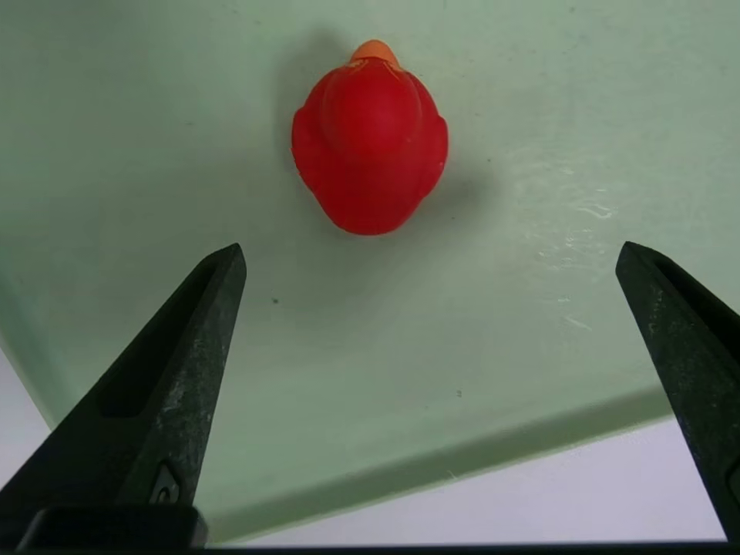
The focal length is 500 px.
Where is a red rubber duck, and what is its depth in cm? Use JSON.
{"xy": [370, 139], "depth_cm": 12.5}
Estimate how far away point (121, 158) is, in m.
0.162
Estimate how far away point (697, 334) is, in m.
0.089
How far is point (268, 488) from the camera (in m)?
0.202
